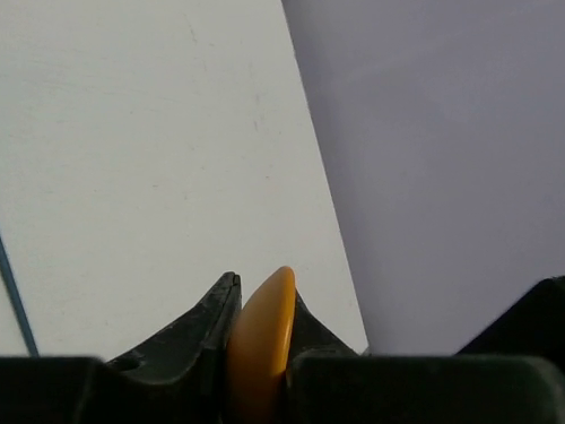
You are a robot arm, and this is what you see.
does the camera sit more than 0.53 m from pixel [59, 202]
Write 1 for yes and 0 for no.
0

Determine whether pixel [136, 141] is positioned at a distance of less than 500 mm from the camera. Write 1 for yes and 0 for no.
1

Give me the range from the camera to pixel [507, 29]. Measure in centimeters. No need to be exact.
66 cm

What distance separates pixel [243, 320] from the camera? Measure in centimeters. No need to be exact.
10 cm

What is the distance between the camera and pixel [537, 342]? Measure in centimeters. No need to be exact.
14 cm

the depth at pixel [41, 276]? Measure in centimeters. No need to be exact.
29 cm

